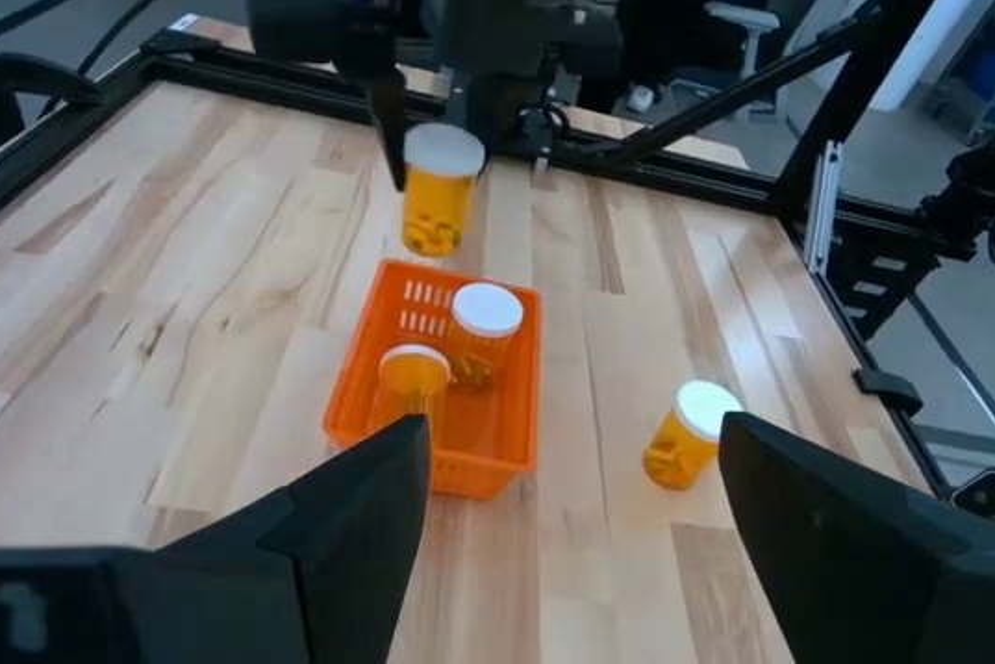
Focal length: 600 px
**Question:** The bottle @ 684,444 is the target. How far do I shift sideways and vertically to align?
**Answer:** 8.8 centimetres right; 13.7 centimetres down

**Question:** What's the sideways correction so the jaws line up with the orange basket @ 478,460?
**Answer:** 3.6 centimetres left

**Question:** Would the gripper have to move left or right to meet the white cap @ 488,308?
**Answer:** Left

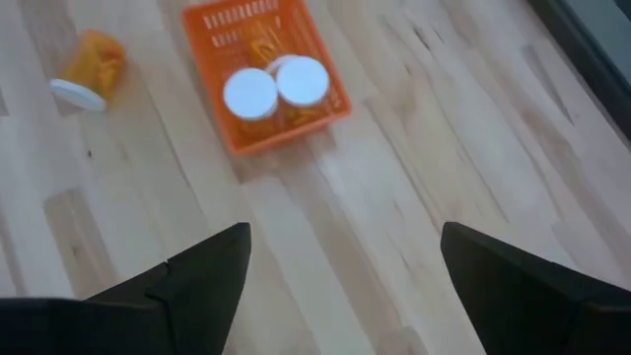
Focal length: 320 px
**Question:** The white cap @ 69,92 is the target. How far do I shift sideways and vertically to align?
**Answer:** 23.9 centimetres left; 2.9 centimetres up

**Question:** What's the sideways correction so the jaws line up with the basket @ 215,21?
**Answer:** 11.1 centimetres left

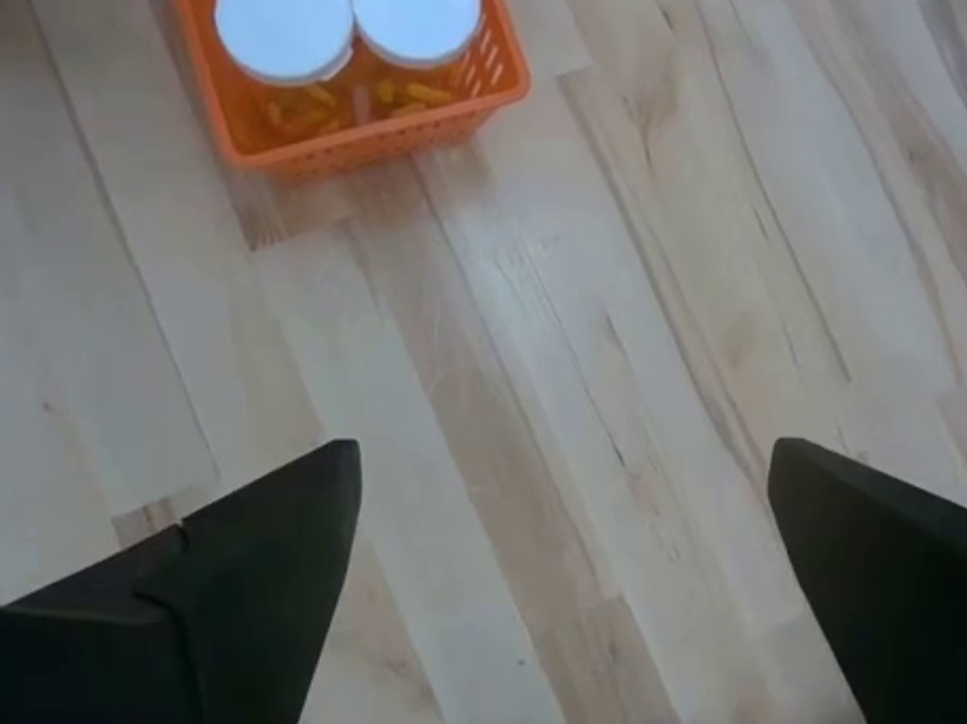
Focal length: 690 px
**Question:** The white cap @ 284,13 is the target. How far do I shift sideways and vertically to align?
**Answer:** 8.4 centimetres left; 8.0 centimetres up

**Question:** What's the sideways correction so the jaws line up with the basket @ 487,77?
**Answer:** 1.7 centimetres left

